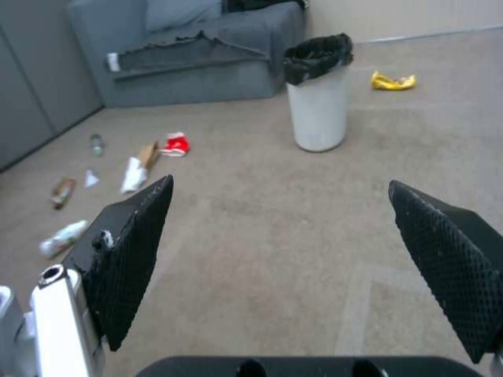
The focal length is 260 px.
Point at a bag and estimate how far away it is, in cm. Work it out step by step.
Pixel: (330, 56)
Opposite edges: (284, 69), (352, 43)
Size in the image = sqrt((352 - 284)^2 + (69 - 43)^2) = 73 px
Actual size: about 23.5 cm
Depth = focal length * actual size / size in the image = 260 * 23.5 / 73 = 83.7 cm
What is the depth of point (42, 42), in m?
1.678
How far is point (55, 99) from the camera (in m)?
1.782
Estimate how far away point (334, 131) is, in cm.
93.7
